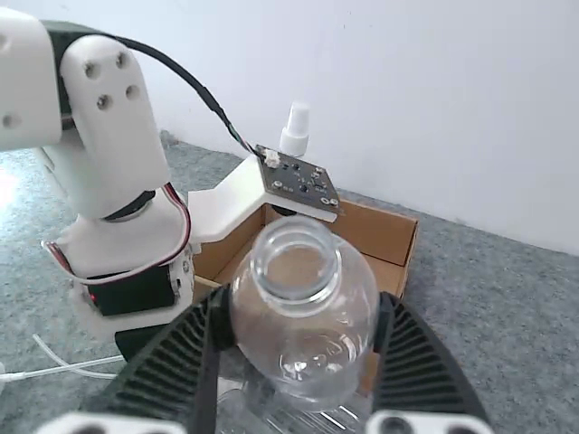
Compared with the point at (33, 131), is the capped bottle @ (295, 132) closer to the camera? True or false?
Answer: false
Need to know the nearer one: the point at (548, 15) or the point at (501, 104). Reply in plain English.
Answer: The point at (548, 15) is in front.
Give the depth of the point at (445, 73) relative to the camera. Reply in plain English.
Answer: The depth is 390 mm.
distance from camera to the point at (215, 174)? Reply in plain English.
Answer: I'd say 494 mm.
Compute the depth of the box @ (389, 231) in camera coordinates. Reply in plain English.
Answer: Depth: 363 mm.
